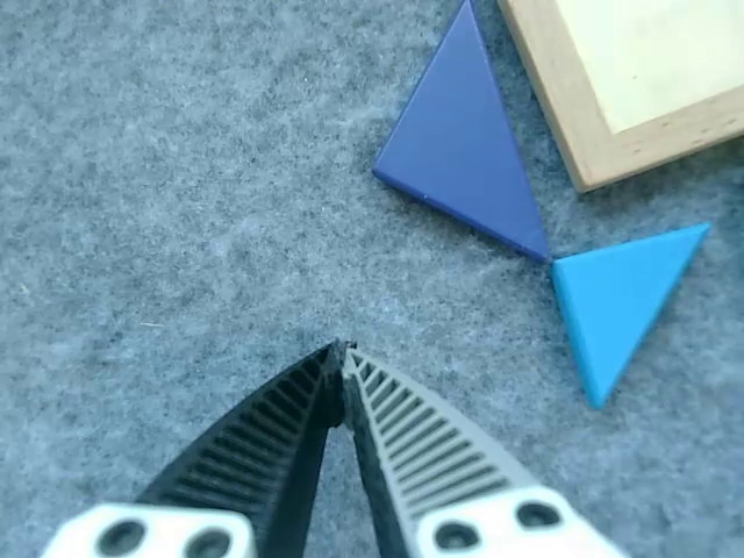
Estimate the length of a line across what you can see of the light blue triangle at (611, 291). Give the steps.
True span ≈ 2.4 cm
Endpoints: (557, 260), (656, 318)
Apparent span = √((656 - 557)² + (318 - 260)²) = 115 px
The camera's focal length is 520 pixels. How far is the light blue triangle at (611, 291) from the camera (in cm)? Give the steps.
Distance = focal length · true span / apparent span = 520 · 2.4 / 115 = 10.9 cm
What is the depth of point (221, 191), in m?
0.141
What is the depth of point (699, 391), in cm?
11.8
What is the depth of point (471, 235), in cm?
12.9
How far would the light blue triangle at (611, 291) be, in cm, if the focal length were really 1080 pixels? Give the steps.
Distance = focal length · true span / apparent span = 1080 · 2.4 / 115 = 22.5 cm
